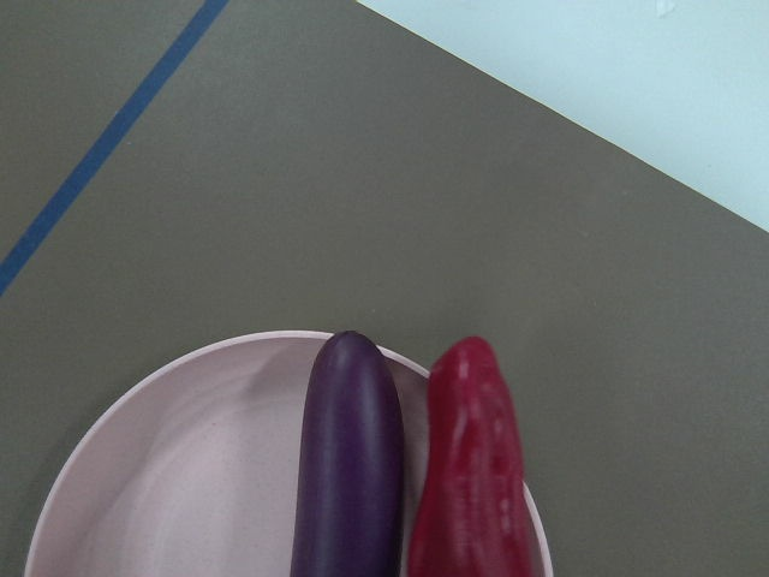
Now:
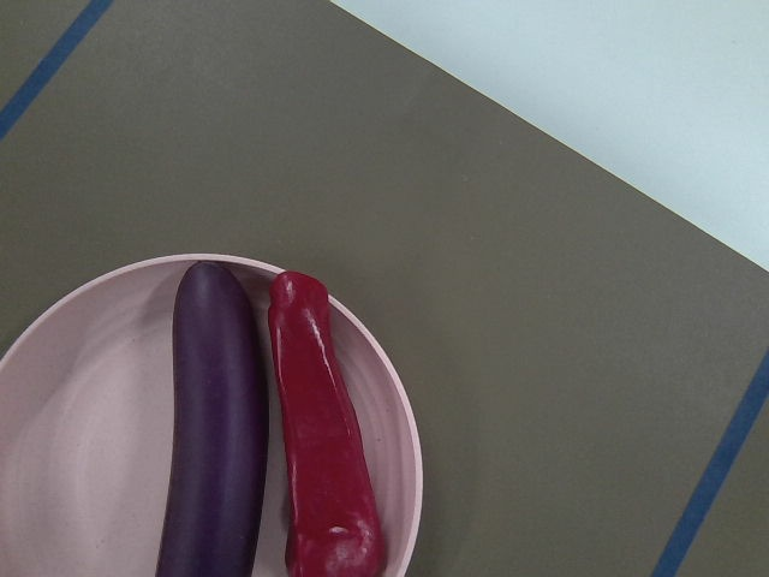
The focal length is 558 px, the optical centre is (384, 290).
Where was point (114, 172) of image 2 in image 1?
[193, 233]
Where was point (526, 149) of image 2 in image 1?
[658, 200]
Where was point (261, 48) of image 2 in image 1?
[351, 94]
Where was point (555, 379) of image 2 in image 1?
[705, 475]
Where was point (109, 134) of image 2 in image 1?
[188, 191]
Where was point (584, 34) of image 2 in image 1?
[709, 64]
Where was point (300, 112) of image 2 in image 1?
[395, 163]
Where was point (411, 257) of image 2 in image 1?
[526, 328]
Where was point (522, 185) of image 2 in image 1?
[654, 242]
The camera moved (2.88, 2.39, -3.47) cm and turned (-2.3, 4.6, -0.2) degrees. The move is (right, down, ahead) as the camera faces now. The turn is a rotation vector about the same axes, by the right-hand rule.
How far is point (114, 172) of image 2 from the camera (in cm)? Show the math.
Match in image 1: (193, 233)
Lens distortion: small
Corrected for the turn = (193, 233) rotated by (2.3, -4.6, 0.2) degrees = (141, 207)
Shift in y = 207 - 172 = 35 px
Pixels from centre = 207 - 290 = -83 px
Depth = (focal length × move down - pixels from centre × move ahead) / shift = (558 × 2.39 - (-83) × (-3.47)) / 35 = (1333.62 - 288.01) / 35 = 1045.61 / 35 = 29.9 cm
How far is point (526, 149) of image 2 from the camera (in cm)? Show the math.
Match in image 1: (658, 200)
Lens distortion: small
Corrected for the turn = (658, 200) rotated by (2.3, -4.6, 0.2) degrees = (606, 181)
Shift in x = 606 - 526 = 80 px
Pixels from centre = 606 - 384 = 222 px
Depth = (focal length × move right - pixels from centre × move ahead) / shift = (558 × 2.88 - 222 × (-3.47)) / 80 = (1607.04 - (-770.34)) / 80 = 2377.38 / 80 = 29.7 cm
